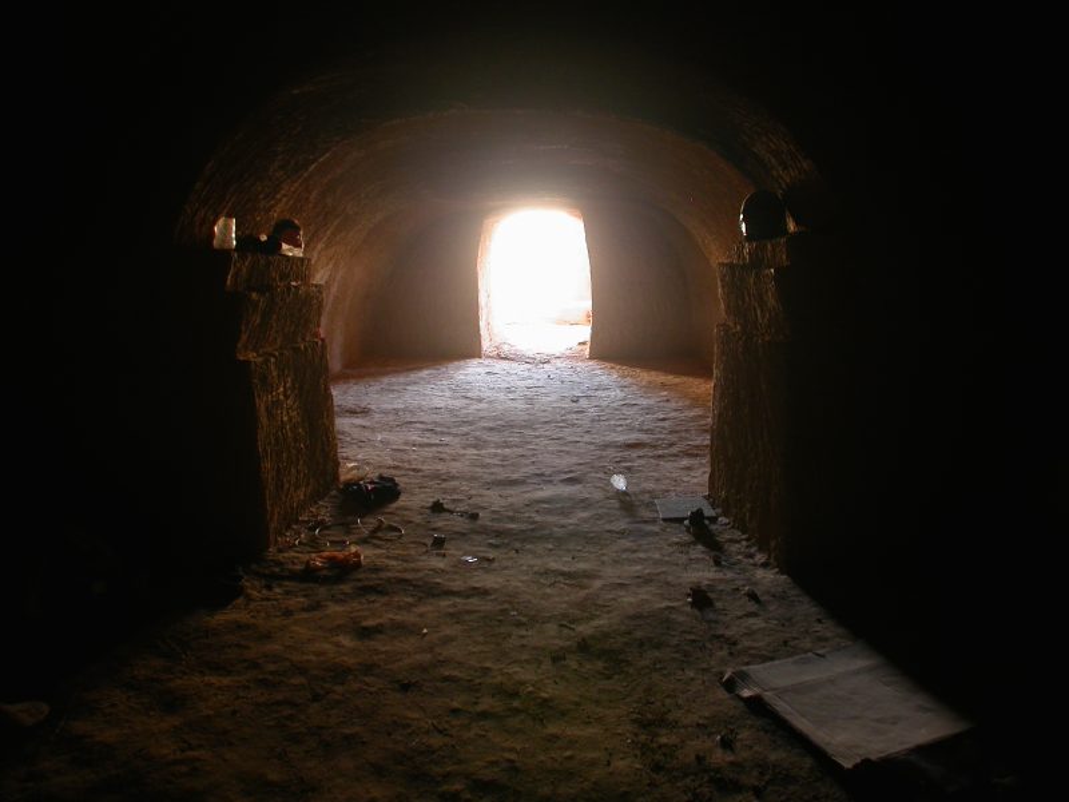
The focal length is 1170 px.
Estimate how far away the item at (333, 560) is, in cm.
548.2
